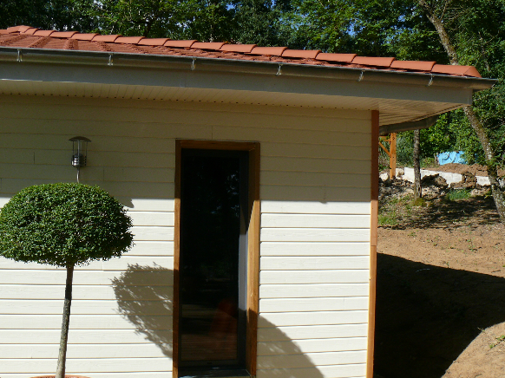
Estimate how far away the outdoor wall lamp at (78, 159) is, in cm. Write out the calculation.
Edge pixels: (74, 136), (78, 182)
Physical span ≈ 34.6 cm
Span in pixels = sqrt((78 - 74)^2 + (182 - 136)^2) = 46 px
Focal length ≈ 500 px
Distance from the camera = focal length * physical span / span in pixels = 500 * 34.6 / 46 = 376.1 cm
